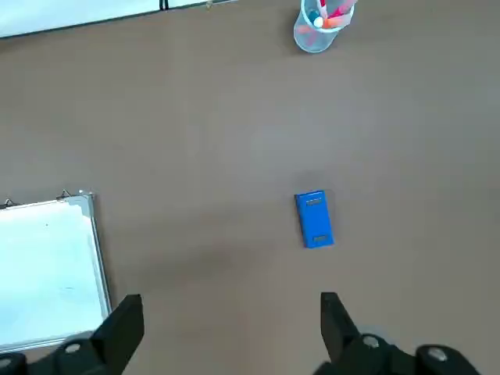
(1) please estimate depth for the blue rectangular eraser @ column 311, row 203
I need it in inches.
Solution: 23.0 in
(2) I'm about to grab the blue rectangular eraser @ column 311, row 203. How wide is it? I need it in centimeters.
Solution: 5.6 cm
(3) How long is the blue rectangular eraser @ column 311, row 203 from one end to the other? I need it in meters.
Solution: 0.109 m
